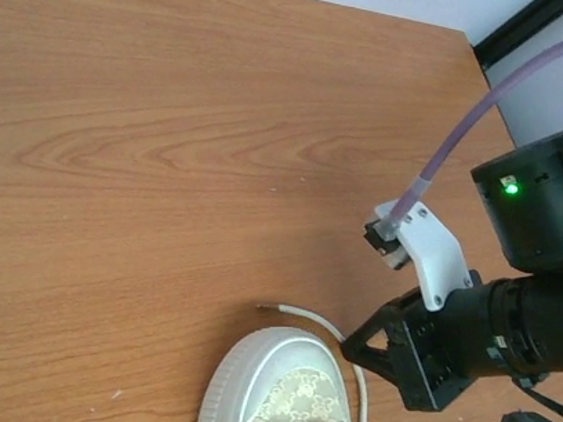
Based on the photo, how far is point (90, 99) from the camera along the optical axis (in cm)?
39.6

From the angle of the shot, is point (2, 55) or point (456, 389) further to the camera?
point (2, 55)

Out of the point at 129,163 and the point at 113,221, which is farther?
the point at 129,163

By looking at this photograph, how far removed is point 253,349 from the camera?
0.339 meters

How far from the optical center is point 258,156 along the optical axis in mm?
465

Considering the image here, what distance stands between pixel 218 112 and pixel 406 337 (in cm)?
24.5

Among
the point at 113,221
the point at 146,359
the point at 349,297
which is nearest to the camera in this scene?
the point at 146,359

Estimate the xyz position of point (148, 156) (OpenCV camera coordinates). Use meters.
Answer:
(-0.100, -0.041, 0.404)

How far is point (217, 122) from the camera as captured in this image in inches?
17.92

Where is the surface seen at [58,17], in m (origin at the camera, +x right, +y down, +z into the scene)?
(-0.171, -0.148, 0.412)

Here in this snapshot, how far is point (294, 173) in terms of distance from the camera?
1.574ft

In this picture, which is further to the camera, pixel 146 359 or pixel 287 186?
pixel 287 186

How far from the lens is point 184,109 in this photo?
0.442m

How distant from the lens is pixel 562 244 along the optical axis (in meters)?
0.272

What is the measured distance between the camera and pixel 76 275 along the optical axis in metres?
0.335

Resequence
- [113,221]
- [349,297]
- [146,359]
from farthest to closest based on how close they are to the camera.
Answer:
1. [349,297]
2. [113,221]
3. [146,359]

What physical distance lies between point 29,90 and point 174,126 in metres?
0.109

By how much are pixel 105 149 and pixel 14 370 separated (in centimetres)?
16.7

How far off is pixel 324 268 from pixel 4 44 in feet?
0.969

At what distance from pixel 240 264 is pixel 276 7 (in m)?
0.295

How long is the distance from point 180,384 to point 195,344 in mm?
30

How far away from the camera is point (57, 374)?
0.303 meters

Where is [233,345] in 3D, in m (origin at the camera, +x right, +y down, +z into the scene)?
(-0.034, 0.095, 0.375)
